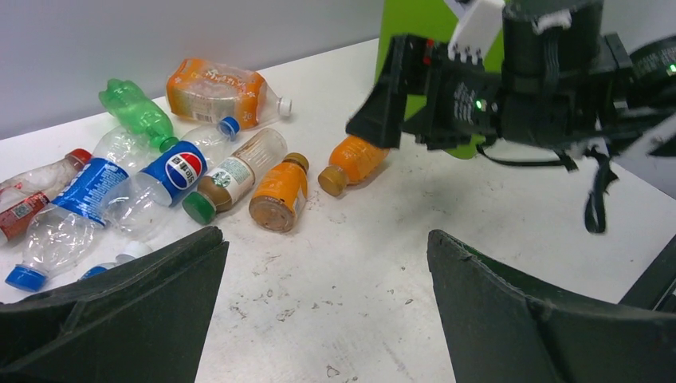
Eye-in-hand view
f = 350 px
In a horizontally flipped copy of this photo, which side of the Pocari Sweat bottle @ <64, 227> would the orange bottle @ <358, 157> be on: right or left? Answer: Left.
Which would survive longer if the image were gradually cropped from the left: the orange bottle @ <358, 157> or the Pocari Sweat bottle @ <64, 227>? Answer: The orange bottle.
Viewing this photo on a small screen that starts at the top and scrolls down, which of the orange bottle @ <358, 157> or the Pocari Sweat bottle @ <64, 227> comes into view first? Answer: The orange bottle.
